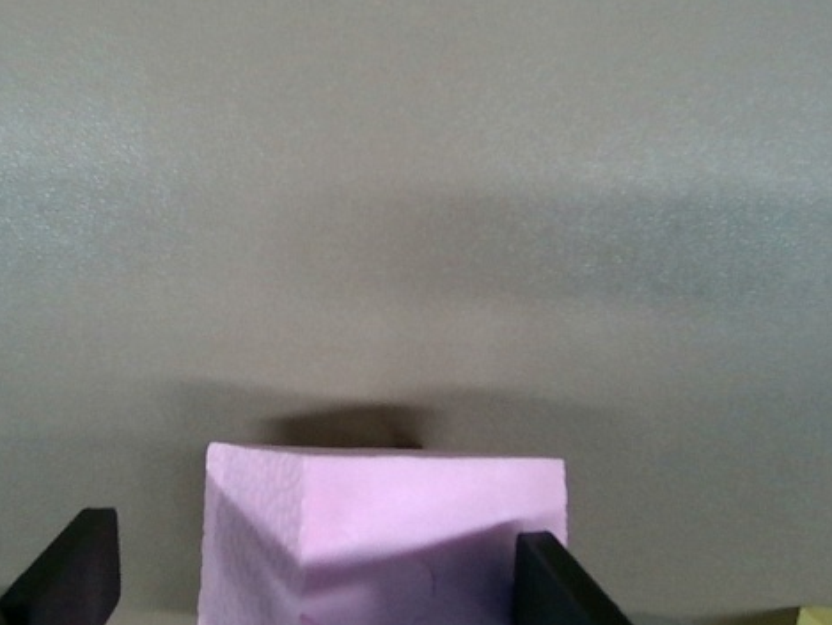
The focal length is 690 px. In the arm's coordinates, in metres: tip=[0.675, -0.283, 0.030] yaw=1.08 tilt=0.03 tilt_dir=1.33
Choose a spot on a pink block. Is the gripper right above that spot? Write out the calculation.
Pink block: at (355, 574)
Where the gripper would land: (320, 550)
Offset right in the image ≈ 0.009 m
Offset up in the image ≈ 0.011 m, ignoring height (the point only appears below the landing spot because of the viewpoint)
Image right, in the arm's axes = (cos(yaw), sin(yaw)) = (cos(1.08), sin(1.08)) = (0.471, 0.882)
Image up, in the arm's axes = (-sin(yaw), cos(yaw)) = (-0.882, 0.471)
Move = offset right · image right + offset up · image up = 0.009 · (0.471, 0.882) + 0.011 · (-0.882, 0.471) = (-0.005, 0.013) m
Goal = tip + move = (0.675, -0.283) + (-0.005, 0.013) = (0.670, -0.270) m
Distance to move = √((-0.005)² + 0.013²) = 0.014 m
Lined up (within 0.02 m)? 0.014 < 0.02, so yes
